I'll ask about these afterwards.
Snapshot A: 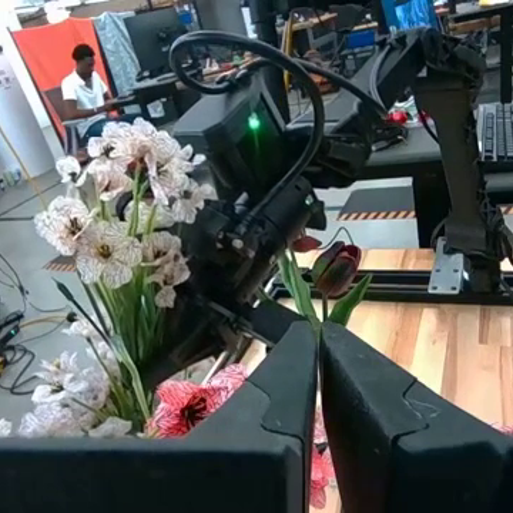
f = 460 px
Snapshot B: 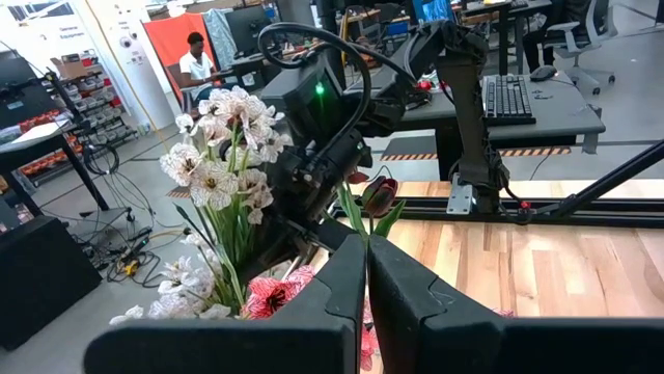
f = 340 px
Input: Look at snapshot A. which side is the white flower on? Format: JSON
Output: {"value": "left"}
